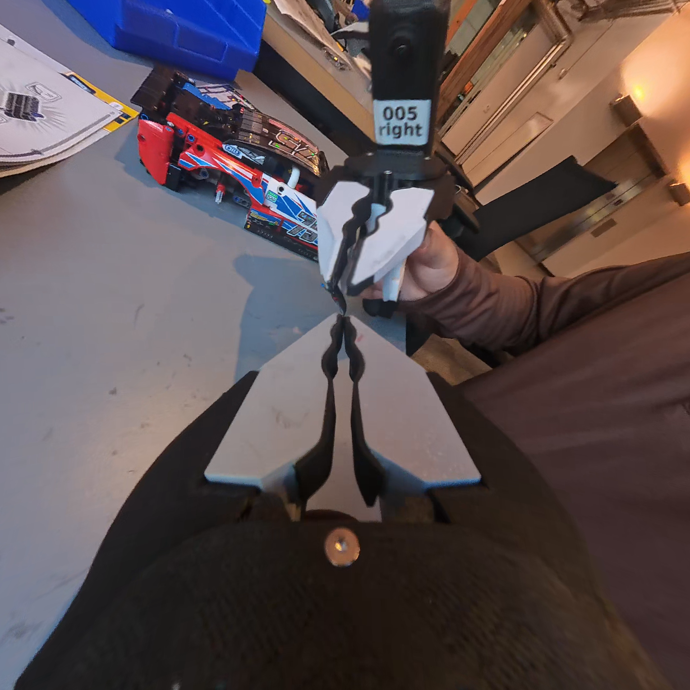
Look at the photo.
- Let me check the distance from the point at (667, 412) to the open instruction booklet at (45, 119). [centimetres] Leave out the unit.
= 50.8
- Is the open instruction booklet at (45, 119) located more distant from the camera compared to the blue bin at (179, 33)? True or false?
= False.
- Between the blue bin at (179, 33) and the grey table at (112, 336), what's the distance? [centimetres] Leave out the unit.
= 39.5
